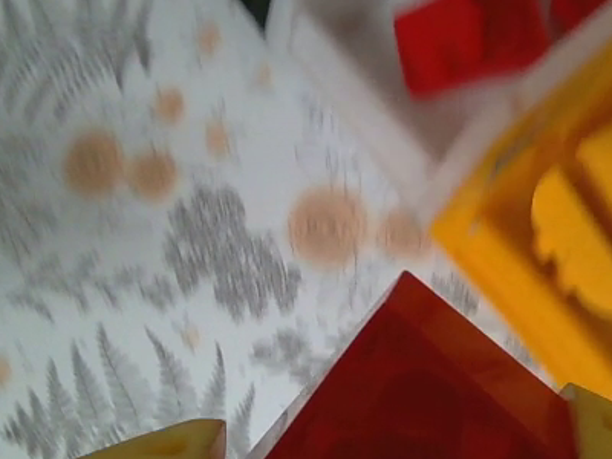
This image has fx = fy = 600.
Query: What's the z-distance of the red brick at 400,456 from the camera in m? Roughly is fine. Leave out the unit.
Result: 0.08
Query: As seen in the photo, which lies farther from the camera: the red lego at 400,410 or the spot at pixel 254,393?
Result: spot at pixel 254,393
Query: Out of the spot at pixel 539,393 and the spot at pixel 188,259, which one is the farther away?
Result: spot at pixel 188,259
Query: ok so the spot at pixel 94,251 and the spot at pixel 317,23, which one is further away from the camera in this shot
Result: spot at pixel 94,251
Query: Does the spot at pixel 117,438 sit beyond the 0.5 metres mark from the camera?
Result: Nope
